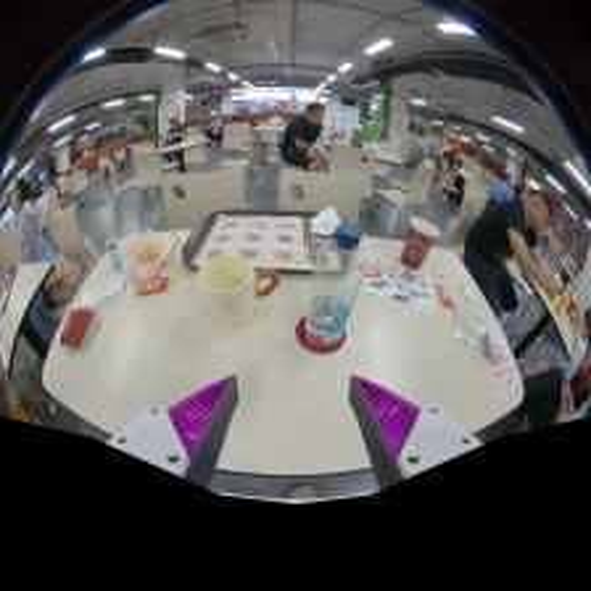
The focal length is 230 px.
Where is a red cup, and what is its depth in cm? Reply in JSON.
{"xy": [420, 236], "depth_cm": 49.5}
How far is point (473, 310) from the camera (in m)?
0.484
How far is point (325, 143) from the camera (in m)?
1.937
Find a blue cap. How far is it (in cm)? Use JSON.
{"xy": [346, 236], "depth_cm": 22.5}
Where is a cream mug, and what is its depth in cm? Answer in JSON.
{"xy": [228, 283], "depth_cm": 41.0}
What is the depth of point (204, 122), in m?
4.948
